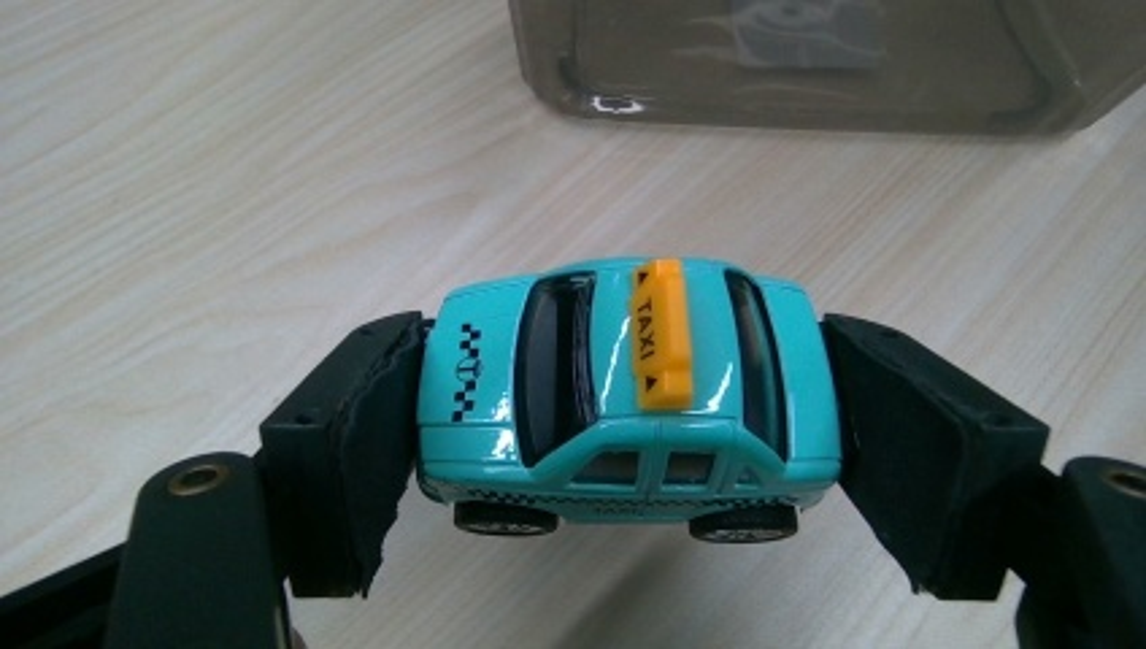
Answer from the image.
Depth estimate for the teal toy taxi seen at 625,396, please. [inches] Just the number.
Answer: 2.8
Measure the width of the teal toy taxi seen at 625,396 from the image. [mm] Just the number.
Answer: 37
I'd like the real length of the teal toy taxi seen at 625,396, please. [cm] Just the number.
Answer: 5.7
